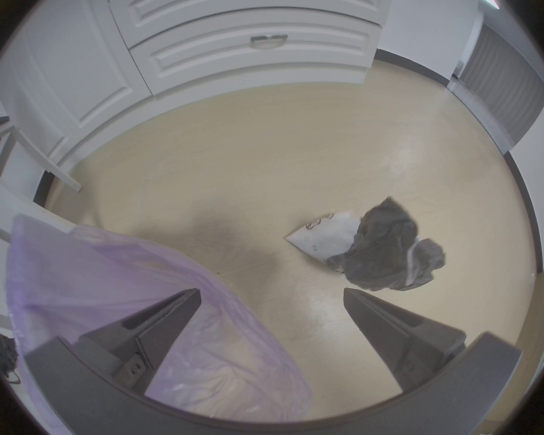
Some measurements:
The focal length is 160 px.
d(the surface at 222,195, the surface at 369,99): 60.3 centimeters.
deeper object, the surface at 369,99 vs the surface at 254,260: The surface at 369,99.
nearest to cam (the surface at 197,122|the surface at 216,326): The surface at 216,326.
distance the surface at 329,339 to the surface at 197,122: 59.4 centimeters.
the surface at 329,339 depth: 19.7 centimeters.
